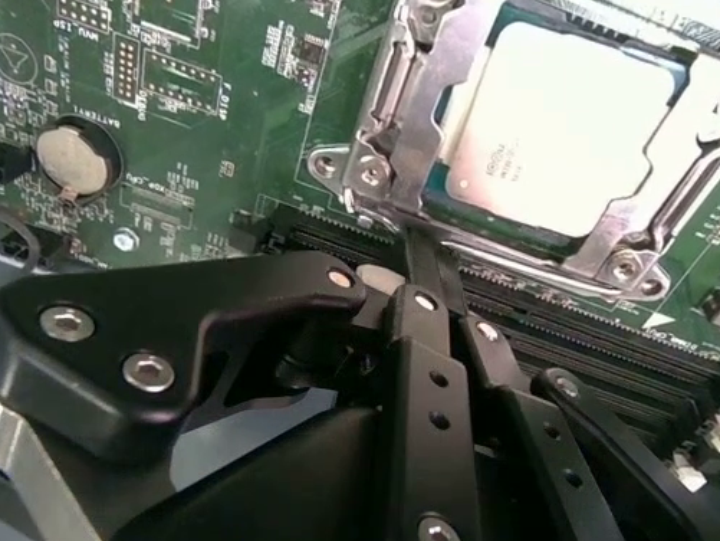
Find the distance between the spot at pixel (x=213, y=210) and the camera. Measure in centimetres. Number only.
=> 17
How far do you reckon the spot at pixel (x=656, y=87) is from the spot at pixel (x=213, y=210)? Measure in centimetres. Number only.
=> 12
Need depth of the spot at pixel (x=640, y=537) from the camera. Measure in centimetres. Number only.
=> 10
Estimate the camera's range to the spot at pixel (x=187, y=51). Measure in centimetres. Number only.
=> 14
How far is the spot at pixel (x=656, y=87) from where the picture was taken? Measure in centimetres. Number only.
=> 12
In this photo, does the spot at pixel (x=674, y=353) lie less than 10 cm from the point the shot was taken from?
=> No
